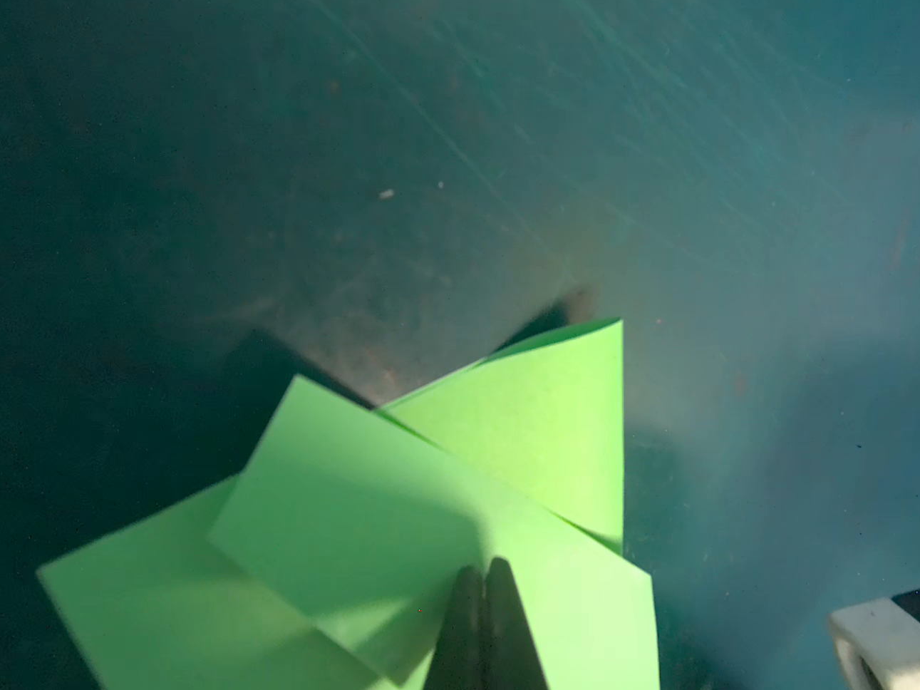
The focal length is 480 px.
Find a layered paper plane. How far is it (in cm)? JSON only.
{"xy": [368, 502], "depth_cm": 7.4}
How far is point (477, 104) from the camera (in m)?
0.08
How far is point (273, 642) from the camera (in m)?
0.07
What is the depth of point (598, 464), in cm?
10.7
